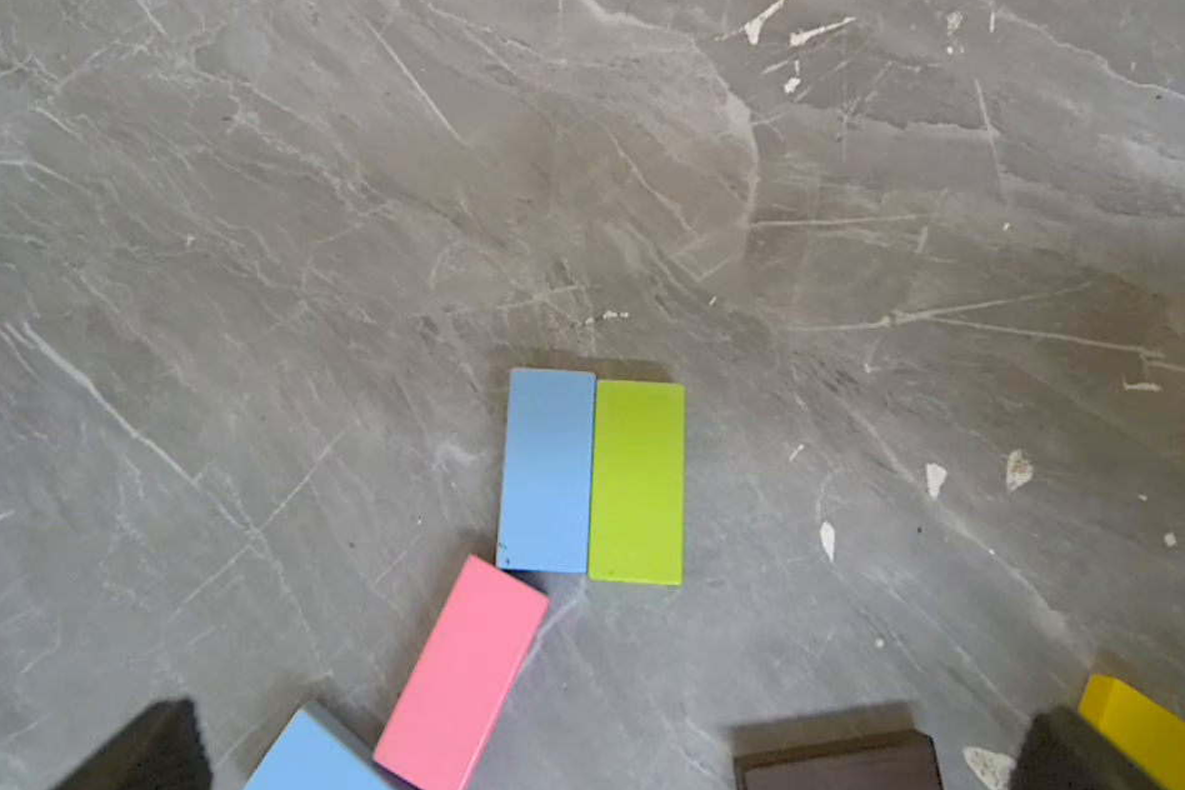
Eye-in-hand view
Side to side, the width of the pink block near column 466, row 669 is about 2.8 cm.
Side to side, the width of the green block near column 641, row 414 is about 3.0 cm.
Measured from the camera, the green block near column 641, row 414 is 27.9 cm away.
